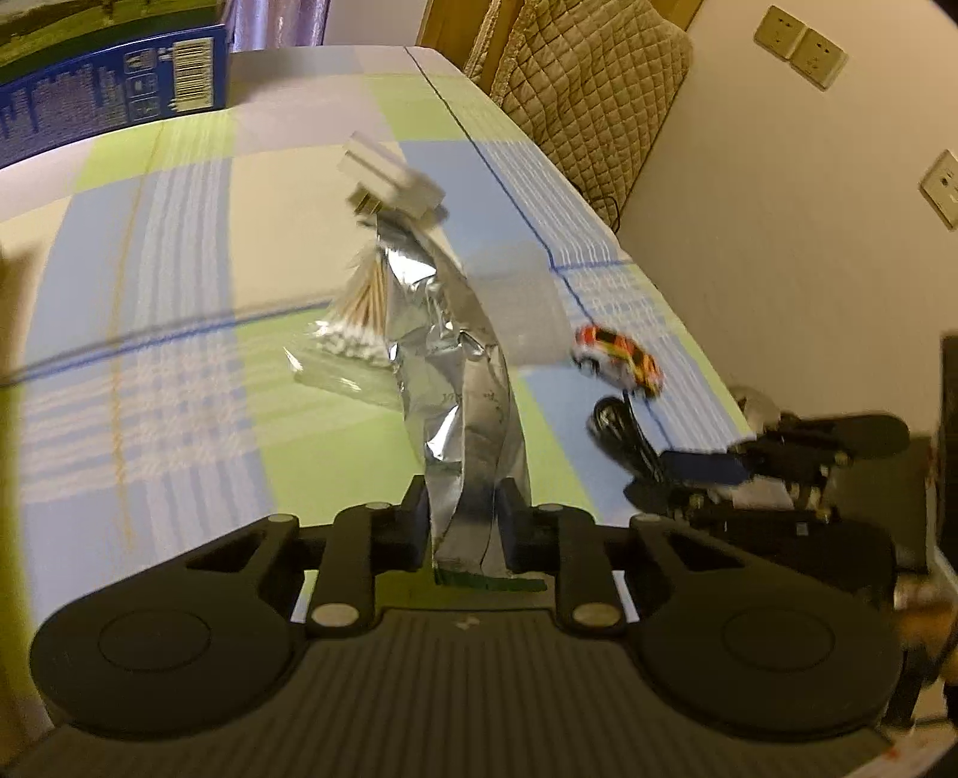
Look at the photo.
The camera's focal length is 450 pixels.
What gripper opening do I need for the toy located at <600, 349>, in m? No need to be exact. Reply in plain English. The toy located at <600, 349> is roughly 0.03 meters across.
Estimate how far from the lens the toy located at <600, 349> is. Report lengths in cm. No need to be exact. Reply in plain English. The range from the camera to the toy located at <600, 349> is 26 centimeters.
